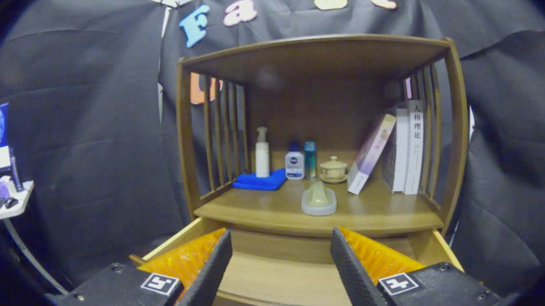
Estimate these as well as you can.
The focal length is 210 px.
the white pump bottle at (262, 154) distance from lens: 68.1 cm.
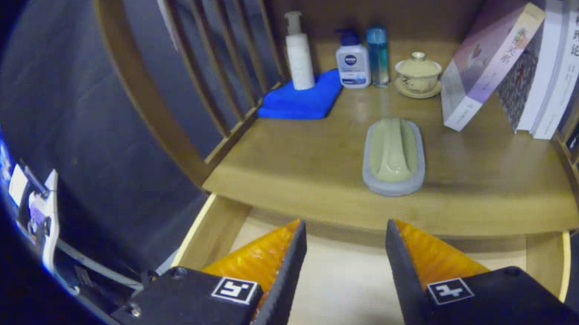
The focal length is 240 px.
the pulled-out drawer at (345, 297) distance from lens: 29.0 cm.
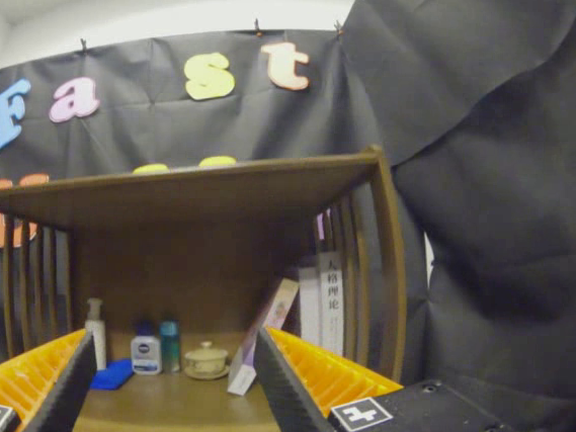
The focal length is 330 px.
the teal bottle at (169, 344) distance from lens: 57.7 cm.
